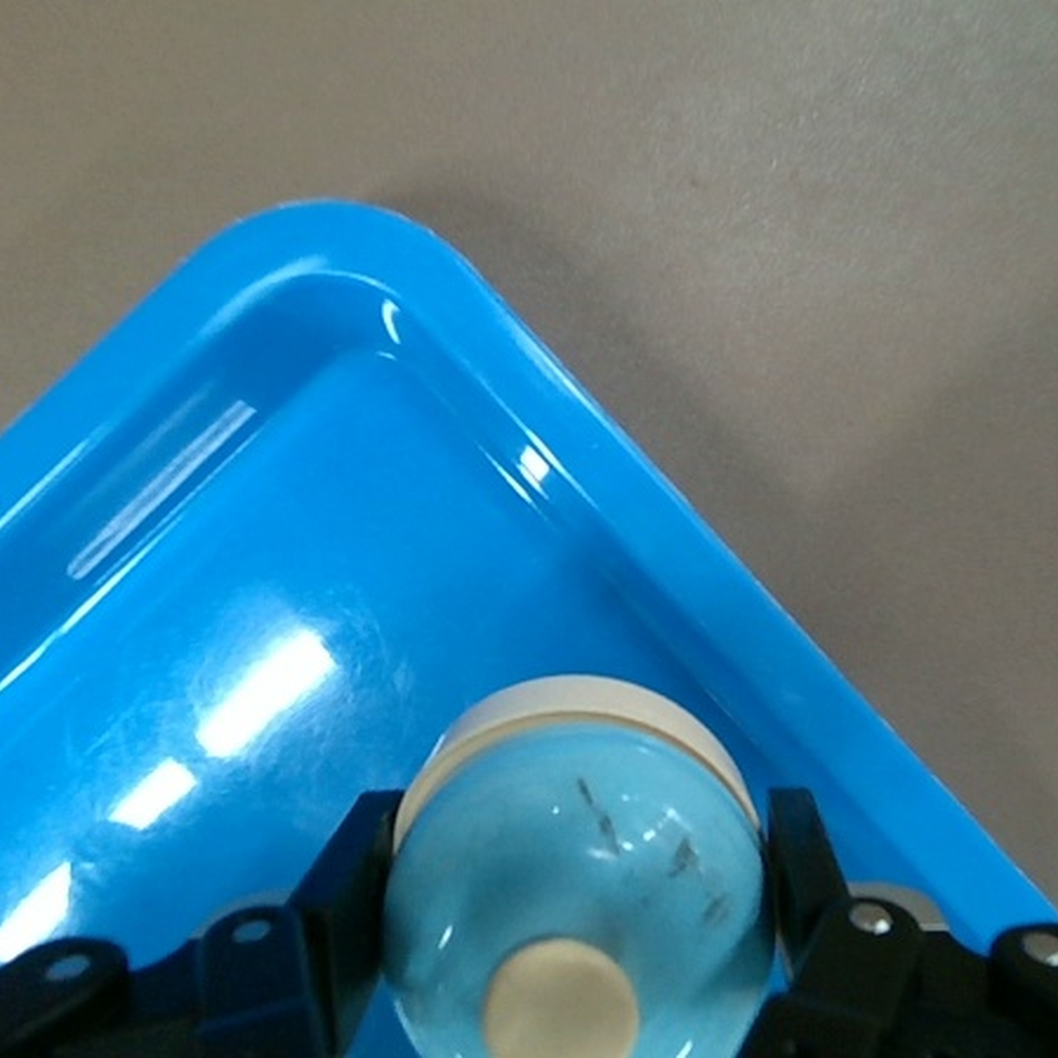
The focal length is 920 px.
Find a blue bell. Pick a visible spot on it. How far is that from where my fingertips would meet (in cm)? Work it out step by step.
Where the fingertips would meet: at (583, 828), depth ≈ 16.4 cm
Blue bell: at (580, 873), depth ≈ 11.8 cm
Ahead = object depth - fingertip depth = 11.8 - 16.4 = -4.6 cm
Right of the fingertips ≈ 0.3 cm
Down from the fingertips ≈ -1.1 cm
Straight-line distance = √(ahead² + right² + down²) = √((-4.6)² + 0.3² + (-1.1)²) = 4.7 cm
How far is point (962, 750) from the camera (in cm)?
20.3
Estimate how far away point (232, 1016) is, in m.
0.090
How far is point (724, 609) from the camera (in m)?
0.170
